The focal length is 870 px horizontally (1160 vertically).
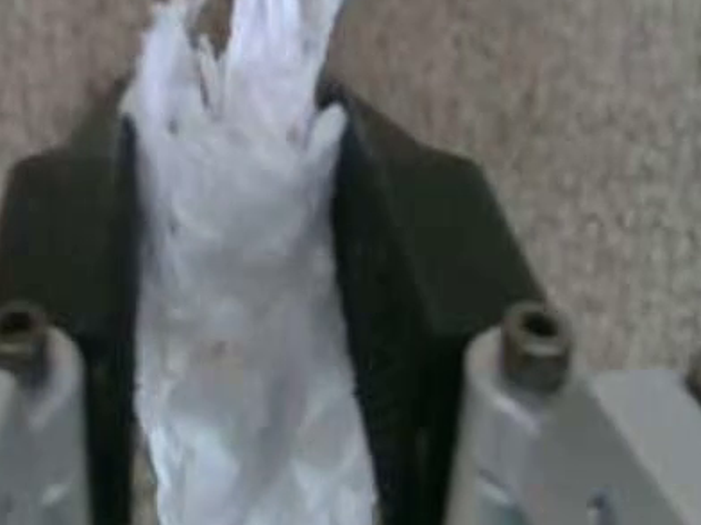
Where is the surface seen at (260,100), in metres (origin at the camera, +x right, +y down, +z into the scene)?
(-0.012, -0.016, 0.117)

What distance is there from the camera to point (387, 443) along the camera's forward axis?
0.101 meters

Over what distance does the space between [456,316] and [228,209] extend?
0.038m

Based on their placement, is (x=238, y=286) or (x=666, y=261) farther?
(x=666, y=261)

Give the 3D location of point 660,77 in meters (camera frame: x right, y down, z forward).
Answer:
(0.047, -0.022, 0.146)

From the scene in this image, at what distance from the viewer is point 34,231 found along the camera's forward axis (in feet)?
0.301

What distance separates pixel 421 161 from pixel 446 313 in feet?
0.070

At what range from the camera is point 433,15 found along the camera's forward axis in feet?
0.448

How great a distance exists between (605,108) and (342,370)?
0.176 feet

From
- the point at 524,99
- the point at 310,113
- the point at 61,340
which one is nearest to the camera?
the point at 61,340

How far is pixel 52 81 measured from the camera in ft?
0.402

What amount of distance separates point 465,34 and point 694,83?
3.7 cm

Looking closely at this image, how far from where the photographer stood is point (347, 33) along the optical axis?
0.439ft

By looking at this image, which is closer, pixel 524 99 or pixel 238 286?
pixel 238 286

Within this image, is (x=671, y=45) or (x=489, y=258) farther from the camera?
(x=671, y=45)

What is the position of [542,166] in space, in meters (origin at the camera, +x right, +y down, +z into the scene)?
(0.028, -0.011, 0.143)

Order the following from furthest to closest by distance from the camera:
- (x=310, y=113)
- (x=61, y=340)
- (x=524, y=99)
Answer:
(x=524, y=99), (x=310, y=113), (x=61, y=340)

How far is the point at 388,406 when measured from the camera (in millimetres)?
101

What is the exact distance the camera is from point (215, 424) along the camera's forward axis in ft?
0.396

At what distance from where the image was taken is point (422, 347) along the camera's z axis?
92 millimetres

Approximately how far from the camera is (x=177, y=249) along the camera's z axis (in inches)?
4.58

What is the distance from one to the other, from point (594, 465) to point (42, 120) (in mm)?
83
